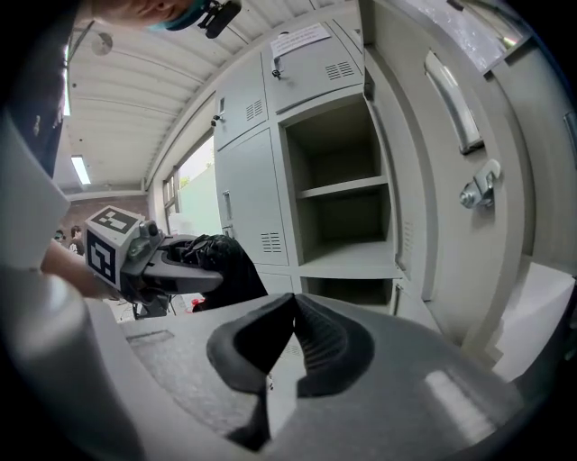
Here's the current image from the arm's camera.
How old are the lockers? The photo can't tell.
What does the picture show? A wide-angle gripper view of grey metal lockers, with a second gripper holding something black on the left.
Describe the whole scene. A camera on a gripper looks up at a bank of grey metal lockers, with an open door on the right and empty shelves in the middle. On the left, another gripper with black-and-white square markers holds a dark, crumpled-looking object. Part of a person is at the top left, below a white ribbed ceiling with a light.
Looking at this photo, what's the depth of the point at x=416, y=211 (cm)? 16.2
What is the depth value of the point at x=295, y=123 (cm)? 34.4
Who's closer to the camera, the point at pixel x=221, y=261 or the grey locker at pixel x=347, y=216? point at pixel x=221, y=261
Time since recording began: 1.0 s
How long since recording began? 1.0 s
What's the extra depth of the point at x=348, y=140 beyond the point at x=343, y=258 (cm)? 12.9
